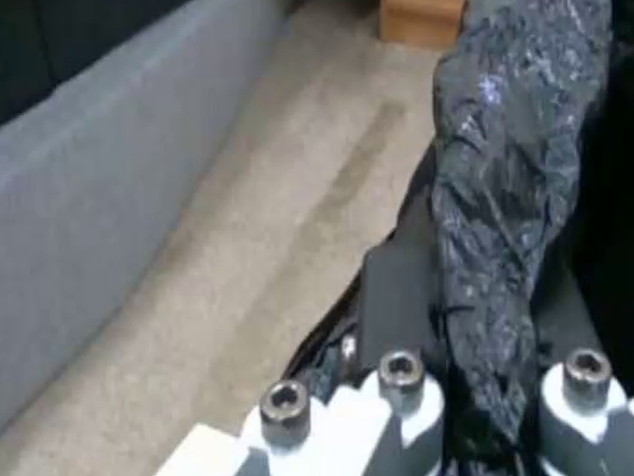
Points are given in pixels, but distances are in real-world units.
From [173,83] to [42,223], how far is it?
21.5 cm

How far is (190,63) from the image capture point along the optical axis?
2.414ft

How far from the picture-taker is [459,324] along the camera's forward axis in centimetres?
9.6

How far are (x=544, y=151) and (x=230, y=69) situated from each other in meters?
0.794

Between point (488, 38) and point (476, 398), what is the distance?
5.8 cm

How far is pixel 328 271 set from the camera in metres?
0.685

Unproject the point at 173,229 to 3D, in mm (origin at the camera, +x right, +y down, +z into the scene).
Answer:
(-173, -9, 745)

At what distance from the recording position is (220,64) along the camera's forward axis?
0.825 m

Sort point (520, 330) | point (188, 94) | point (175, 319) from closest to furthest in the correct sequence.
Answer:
point (520, 330) < point (175, 319) < point (188, 94)

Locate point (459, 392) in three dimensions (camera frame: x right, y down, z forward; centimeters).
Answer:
(2.3, 1.9, 9.3)

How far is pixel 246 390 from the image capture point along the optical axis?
575 mm

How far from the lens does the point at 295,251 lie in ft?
2.349

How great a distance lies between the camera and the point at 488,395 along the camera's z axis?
0.090m

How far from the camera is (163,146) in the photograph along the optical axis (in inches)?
27.50

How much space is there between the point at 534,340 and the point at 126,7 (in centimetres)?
62.1

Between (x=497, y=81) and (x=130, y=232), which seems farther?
(x=130, y=232)

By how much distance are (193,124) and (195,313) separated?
20.1 cm

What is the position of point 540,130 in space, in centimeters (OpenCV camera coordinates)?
(4.4, -1.6, 10.8)

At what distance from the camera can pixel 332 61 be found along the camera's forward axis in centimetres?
108.2

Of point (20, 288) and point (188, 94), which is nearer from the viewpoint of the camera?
point (20, 288)

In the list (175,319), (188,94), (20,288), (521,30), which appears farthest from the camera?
(188,94)

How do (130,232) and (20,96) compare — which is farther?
(130,232)
